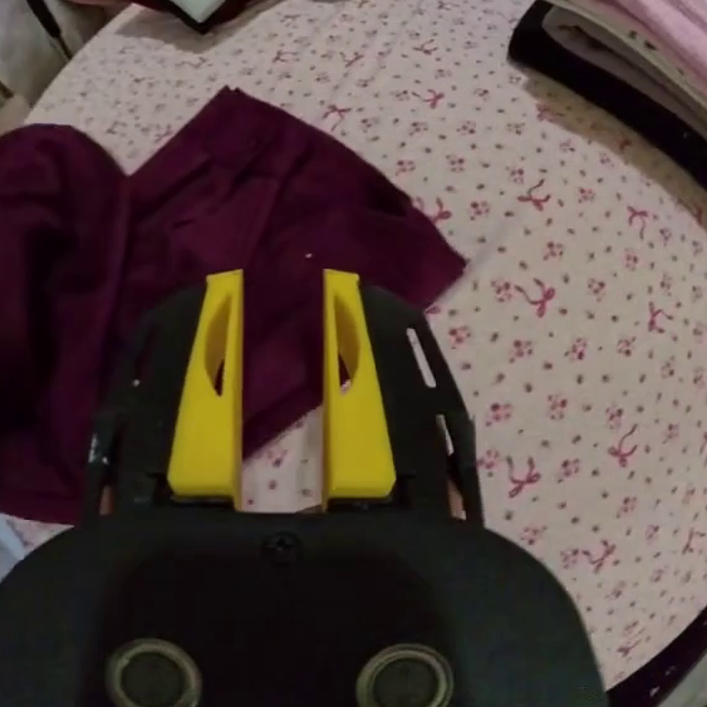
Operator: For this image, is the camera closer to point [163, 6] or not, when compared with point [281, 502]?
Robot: No
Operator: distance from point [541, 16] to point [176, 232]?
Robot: 46.0 cm
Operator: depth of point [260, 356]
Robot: 25.1 cm
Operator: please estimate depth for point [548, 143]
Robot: 27.6 cm
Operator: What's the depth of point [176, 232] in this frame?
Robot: 26.4 cm
